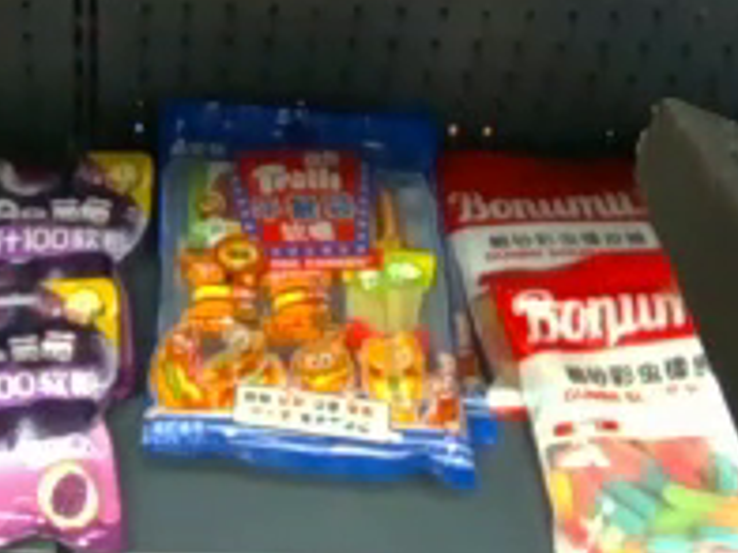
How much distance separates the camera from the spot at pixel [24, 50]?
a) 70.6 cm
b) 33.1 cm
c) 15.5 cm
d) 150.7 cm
a
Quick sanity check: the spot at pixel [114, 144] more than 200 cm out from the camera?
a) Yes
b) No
b
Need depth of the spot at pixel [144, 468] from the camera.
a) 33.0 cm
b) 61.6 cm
b
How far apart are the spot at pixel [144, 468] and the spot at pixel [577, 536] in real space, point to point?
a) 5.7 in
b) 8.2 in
b
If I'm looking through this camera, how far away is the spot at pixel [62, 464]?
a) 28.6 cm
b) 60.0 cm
b
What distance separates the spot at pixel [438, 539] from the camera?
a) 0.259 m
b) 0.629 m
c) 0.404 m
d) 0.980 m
b
